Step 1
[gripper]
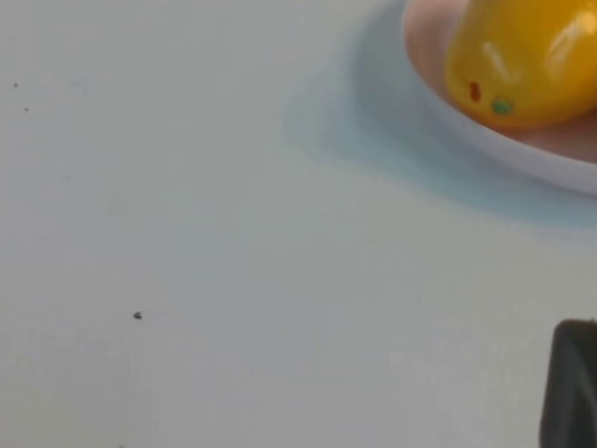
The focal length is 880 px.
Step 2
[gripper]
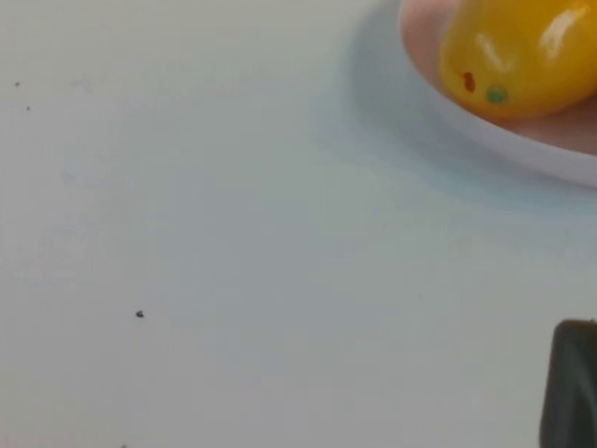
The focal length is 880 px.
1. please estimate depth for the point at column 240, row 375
0.269 m.
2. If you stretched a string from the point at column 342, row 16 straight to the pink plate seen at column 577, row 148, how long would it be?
0.140 m.
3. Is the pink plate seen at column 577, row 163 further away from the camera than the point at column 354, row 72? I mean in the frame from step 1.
Nope.
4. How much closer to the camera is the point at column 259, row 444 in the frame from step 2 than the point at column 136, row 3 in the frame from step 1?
0.194 m.
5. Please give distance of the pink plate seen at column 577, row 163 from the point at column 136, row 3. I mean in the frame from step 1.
0.250 m.
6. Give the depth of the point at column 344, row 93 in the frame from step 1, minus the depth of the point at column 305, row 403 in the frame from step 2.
0.112 m.
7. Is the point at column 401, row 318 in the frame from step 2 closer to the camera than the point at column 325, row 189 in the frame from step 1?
Yep.
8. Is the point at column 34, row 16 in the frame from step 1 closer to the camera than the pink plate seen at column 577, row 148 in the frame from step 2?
Nope.
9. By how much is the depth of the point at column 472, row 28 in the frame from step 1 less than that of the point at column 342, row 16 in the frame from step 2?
0.101 m.
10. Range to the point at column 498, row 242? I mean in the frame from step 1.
0.301 m.
